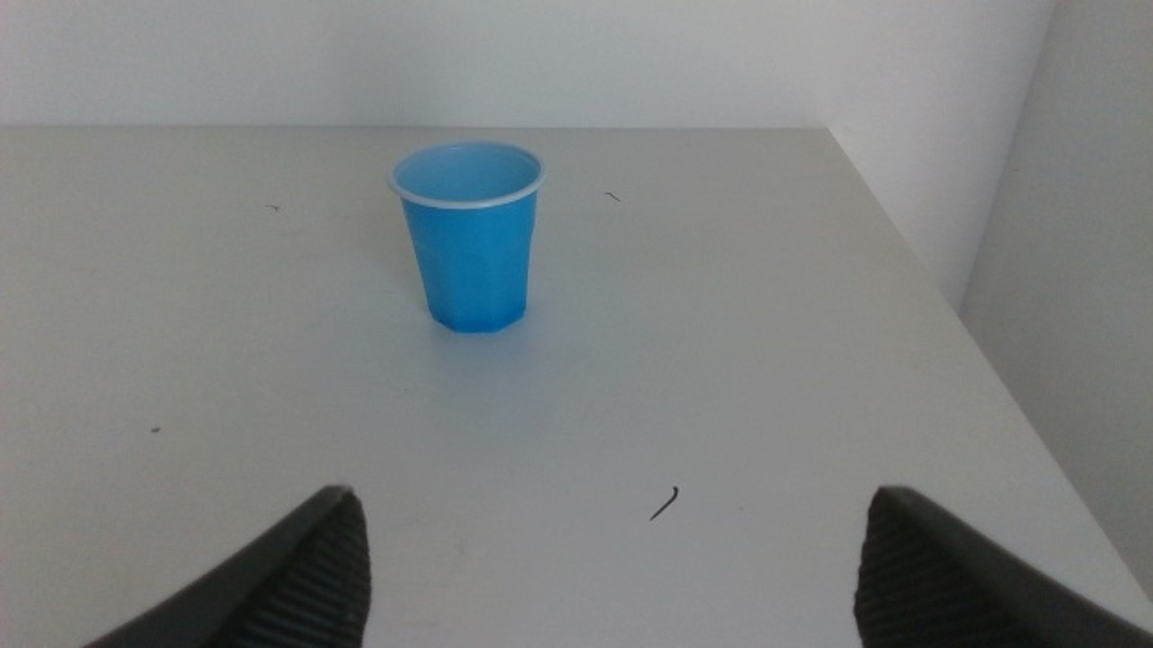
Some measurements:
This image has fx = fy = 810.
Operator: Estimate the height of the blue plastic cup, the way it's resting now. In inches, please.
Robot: 3.0 in
